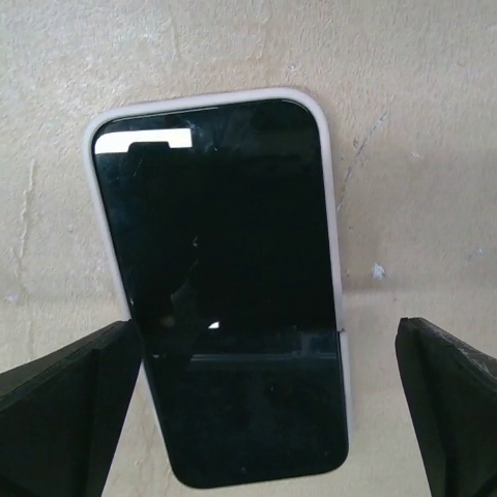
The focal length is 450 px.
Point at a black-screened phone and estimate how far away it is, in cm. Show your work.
Position in the image: (222, 260)
Edge pixels: (126, 304), (337, 276)
Apparent size = sqrt((337 - 126)^2 + (304 - 276)^2) = 213 px
Actual size: about 7.2 cm
Depth = focal length * actual size / apparent size = 450 * 7.2 / 213 = 15.2 cm
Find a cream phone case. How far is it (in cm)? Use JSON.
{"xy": [329, 207], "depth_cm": 14.4}
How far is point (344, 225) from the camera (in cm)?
15.8
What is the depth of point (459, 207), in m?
0.158
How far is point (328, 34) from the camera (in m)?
0.133
